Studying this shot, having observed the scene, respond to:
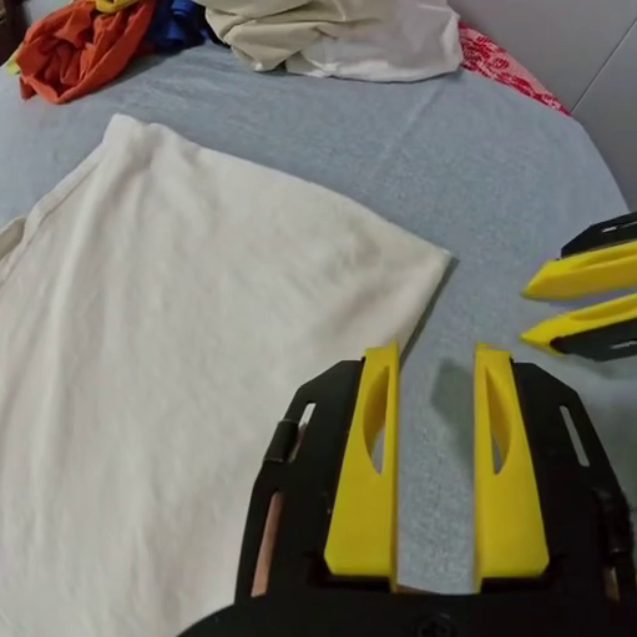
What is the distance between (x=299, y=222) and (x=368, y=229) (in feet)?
0.189

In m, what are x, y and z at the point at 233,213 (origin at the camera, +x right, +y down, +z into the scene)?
(-0.078, -0.091, 0.311)

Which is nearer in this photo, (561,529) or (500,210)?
(561,529)

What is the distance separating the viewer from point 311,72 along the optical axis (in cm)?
42.8

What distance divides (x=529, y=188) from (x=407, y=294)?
22.5 centimetres

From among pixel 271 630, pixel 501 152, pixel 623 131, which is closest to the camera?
pixel 271 630

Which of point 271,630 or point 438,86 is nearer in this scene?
point 271,630

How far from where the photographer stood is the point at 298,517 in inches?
2.75

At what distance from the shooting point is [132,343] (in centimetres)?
27.8

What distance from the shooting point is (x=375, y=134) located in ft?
1.240

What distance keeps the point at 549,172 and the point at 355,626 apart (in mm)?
482

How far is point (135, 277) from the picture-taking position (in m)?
0.301

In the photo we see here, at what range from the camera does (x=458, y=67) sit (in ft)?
1.456

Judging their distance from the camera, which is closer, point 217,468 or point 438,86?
point 217,468

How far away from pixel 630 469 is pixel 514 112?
1.594 feet

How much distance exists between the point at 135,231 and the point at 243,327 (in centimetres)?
15.3

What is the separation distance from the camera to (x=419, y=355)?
0.891ft

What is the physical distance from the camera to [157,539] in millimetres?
219

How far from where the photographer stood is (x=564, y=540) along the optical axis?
0.160ft

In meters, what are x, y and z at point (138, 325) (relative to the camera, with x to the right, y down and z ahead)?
(-0.151, 0.003, 0.284)

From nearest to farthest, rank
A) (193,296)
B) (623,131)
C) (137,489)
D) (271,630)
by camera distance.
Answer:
(271,630) → (137,489) → (193,296) → (623,131)

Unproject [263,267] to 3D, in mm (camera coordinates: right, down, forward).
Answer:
(-45, -41, 291)

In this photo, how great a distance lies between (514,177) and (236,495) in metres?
0.422
